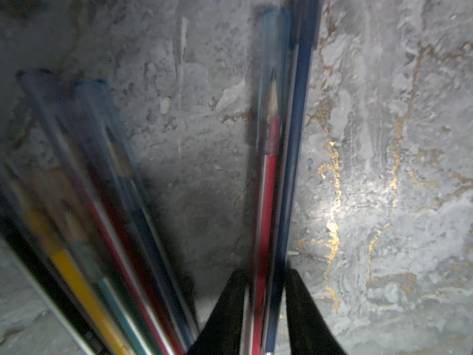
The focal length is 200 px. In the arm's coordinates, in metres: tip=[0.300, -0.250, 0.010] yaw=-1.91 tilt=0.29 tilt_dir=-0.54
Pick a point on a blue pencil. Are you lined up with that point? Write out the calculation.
Blue pencil: at (294, 155)
Spot straight below the gripper: (266, 283)
Gap right in the image ≈ 0.012 m
Gap up in the image ≈ 0.057 m
Image right, in the arm's axes = (cos(yaw), sin(yaw)) = (cos(-1.91), sin(-1.91)) = (-0.333, -0.943)
Image up, in the arm's axes = (-sin(yaw), cos(yaw)) = (0.943, -0.333)
Move = gap right × image right + gap up × image up = 0.012 × (-0.333, -0.943) + 0.057 × (0.943, -0.333) = (0.050, -0.030) m
New position = tip + move = (0.300, -0.250) + (0.050, -0.030) = (0.350, -0.280) m
Distance to move = √(0.050² + (-0.030)²) = 0.058 m
Lined up (within 0.02 m)? 0.058 ≥ 0.02, so no
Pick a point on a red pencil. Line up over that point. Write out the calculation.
Red pencil: at (268, 173)
Spot straight below the gripper: (266, 283)
Gap right in the image ≈ 0.001 m
Gap up in the image ≈ 0.051 m
Image right, in the arm's axes = (cos(yaw), sin(yaw)) = (cos(-1.91), sin(-1.91)) = (-0.333, -0.943)
Image up, in the arm's axes = (-sin(yaw), cos(yaw)) = (0.943, -0.333)
Move = gap right × image right + gap up × image up = 0.001 × (-0.333, -0.943) + 0.051 × (0.943, -0.333) = (0.048, -0.018) m
New position = tip + move = (0.300, -0.250) + (0.048, -0.018) = (0.348, -0.268) m
Distance to move = √(0.048² + (-0.018)²) = 0.051 m
Already lined up (within 0.02 m)? 0.051 ≥ 0.02, so no
